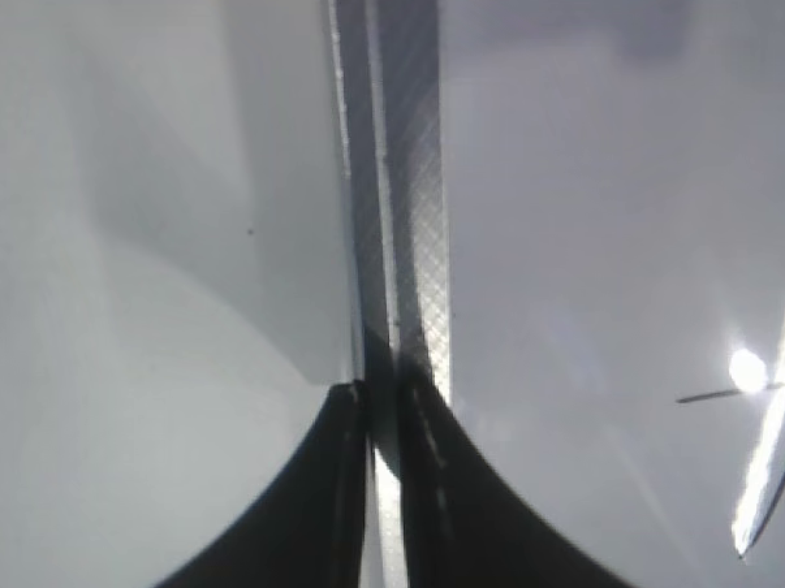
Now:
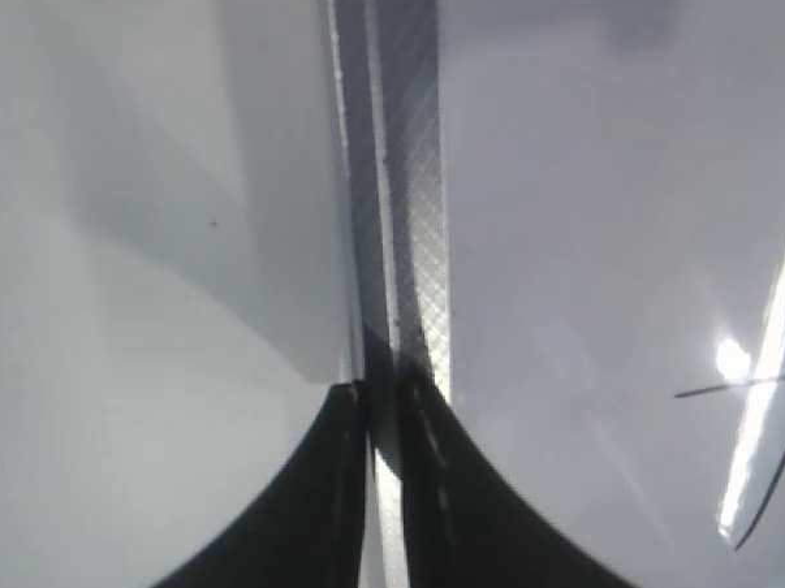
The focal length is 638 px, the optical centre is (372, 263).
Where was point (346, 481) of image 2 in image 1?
on the gripper
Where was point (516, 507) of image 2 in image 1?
on the gripper
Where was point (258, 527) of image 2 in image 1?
on the gripper
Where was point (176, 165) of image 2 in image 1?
[197, 178]
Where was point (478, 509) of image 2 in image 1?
on the gripper
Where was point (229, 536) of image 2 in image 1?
on the gripper
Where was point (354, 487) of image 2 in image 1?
on the gripper
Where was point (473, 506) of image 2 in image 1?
on the gripper
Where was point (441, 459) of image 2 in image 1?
on the gripper
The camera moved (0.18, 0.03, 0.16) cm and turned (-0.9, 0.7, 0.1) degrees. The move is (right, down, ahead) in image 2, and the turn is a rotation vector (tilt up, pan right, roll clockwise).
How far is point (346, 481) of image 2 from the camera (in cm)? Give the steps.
In image 1: it moves with the camera, so can't triangulate
Depth by eye ≈ 8.4 cm
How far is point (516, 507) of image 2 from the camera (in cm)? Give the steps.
In image 1: it moves with the camera, so can't triangulate
Depth by eye ≈ 7.8 cm
